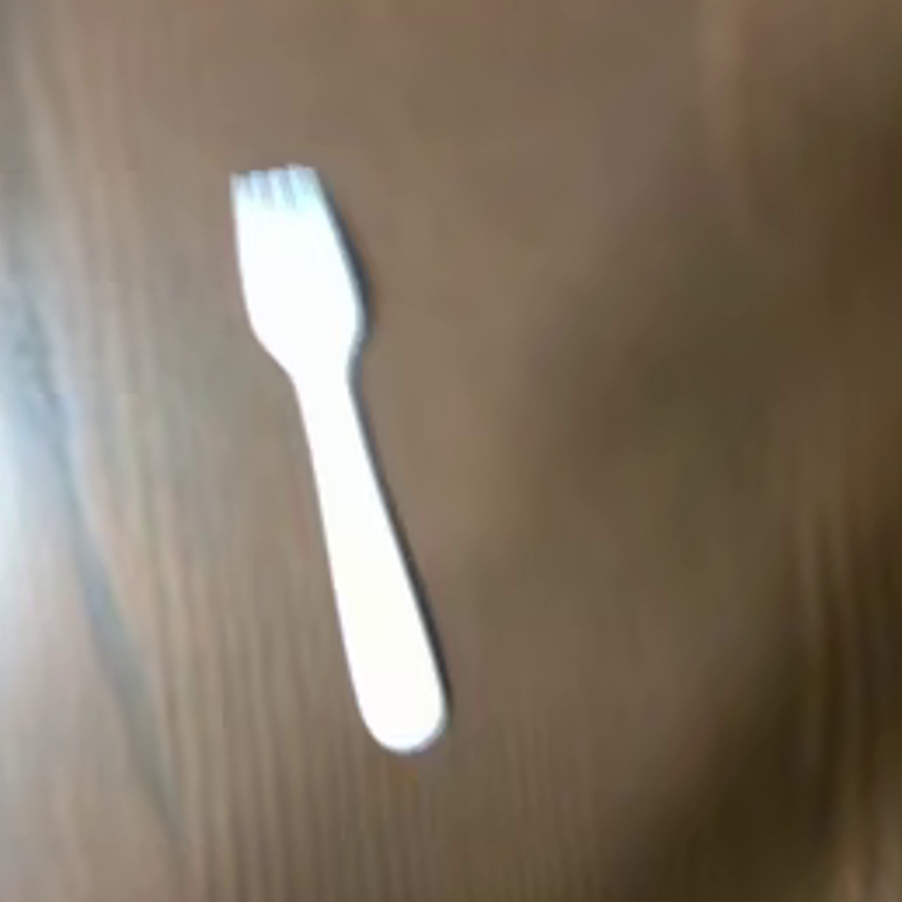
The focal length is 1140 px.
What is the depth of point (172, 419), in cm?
30.3
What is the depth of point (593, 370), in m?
0.323
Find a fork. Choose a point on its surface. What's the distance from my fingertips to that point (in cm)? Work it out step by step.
Where the fingertips would meet: at (442, 754), depth ≈ 9.5 cm
Fork: at (294, 262), depth ≈ 30.2 cm
Forward = object depth − fingertip depth = 30.2 − 9.5 = 20.7 cm
Right of the fingertips ≈ -4.2 cm
Down from the fingertips ≈ -5.8 cm
Distance = √(forward² + right² + down²) = √(20.7² + (-4.2)² + (-5.8)²) = 21.9 cm
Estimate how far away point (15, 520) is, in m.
0.297
